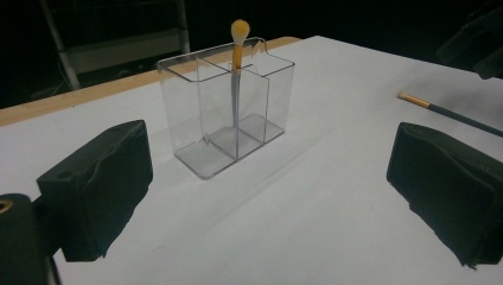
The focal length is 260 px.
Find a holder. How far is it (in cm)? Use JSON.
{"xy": [225, 105], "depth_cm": 22.0}
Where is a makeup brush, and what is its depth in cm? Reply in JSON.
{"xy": [403, 95], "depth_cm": 40.3}
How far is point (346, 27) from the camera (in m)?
1.123
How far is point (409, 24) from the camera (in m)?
0.910
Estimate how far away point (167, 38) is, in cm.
174.4
